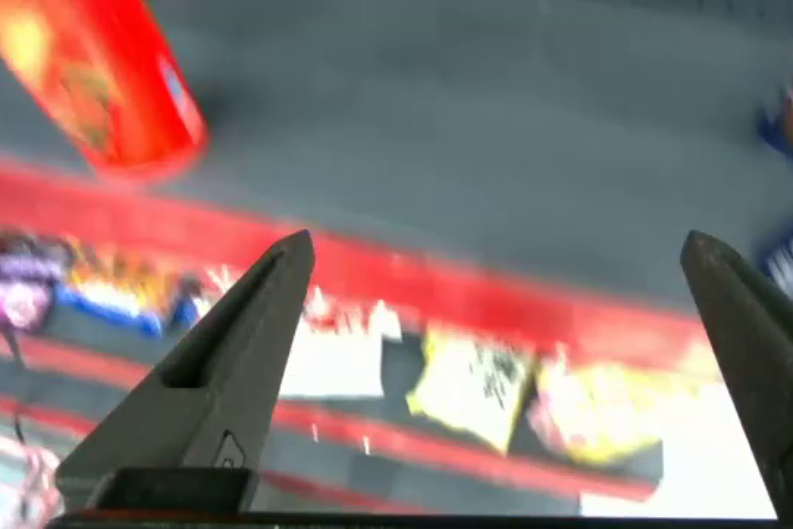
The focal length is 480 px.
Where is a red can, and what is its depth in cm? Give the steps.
Pixel: (82, 49)
Opposite edges: (46, 110), (162, 38)
Span in pixels = sqrt((162 - 46)^2 + (110 - 38)^2) = 137 px
Actual span: about 6.2 cm
Depth = focal length * actual span / span in pixels = 480 * 6.2 / 137 = 21.7 cm
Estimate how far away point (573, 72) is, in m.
0.340
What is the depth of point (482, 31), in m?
0.358
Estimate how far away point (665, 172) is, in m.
0.292
